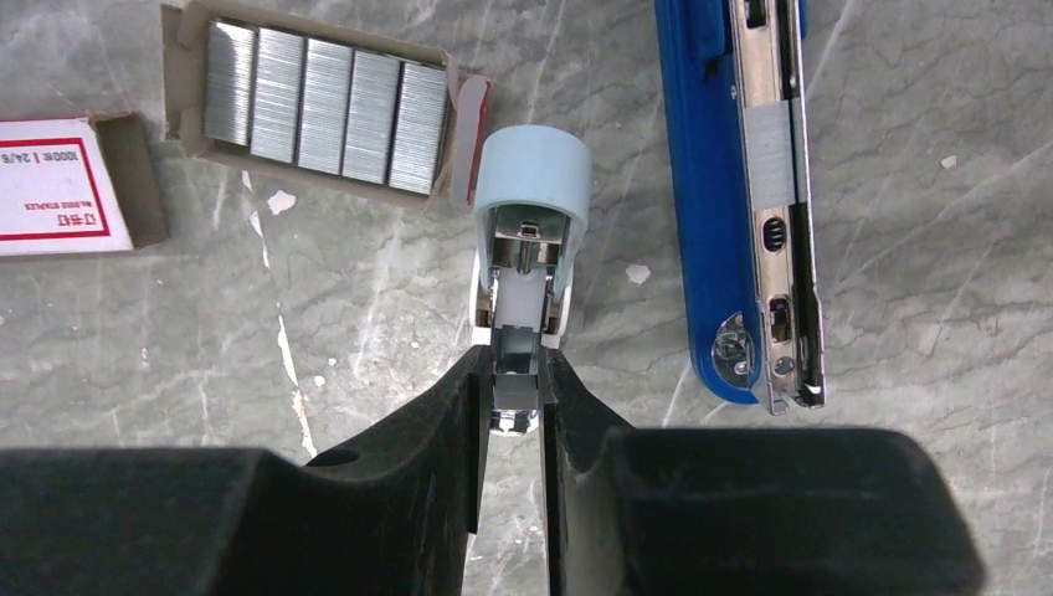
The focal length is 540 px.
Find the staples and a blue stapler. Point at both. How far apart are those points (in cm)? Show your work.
Staples: at (325, 116), depth ≈ 15.1 cm
Blue stapler: at (703, 185), depth ≈ 15.3 cm
Offset in the image plane ≈ 10.8 cm
Depth offset = 15.3 − 15.1 = 0.2 cm
Total distance = √(offset in the image plane² + depth offset²) = √(10.8² + 0.2²) = 10.8 cm
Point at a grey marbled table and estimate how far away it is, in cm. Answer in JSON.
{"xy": [944, 410], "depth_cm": 18.5}
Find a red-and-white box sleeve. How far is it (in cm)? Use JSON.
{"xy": [50, 185], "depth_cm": 14.7}
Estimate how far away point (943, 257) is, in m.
0.169
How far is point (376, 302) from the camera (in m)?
0.174
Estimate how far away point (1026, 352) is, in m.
0.179
